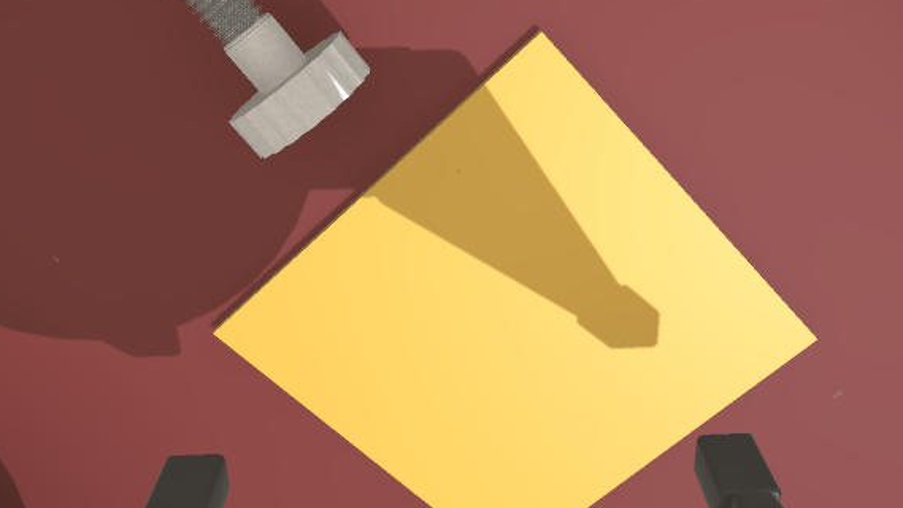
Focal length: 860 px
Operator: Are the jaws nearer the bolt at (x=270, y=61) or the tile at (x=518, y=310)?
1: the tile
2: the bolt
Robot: 1
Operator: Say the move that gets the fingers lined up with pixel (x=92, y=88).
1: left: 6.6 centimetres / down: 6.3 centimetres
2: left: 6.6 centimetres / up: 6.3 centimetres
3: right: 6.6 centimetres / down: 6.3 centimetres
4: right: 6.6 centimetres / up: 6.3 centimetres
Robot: 2
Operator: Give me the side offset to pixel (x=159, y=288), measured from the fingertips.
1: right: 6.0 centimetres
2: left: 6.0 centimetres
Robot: 2
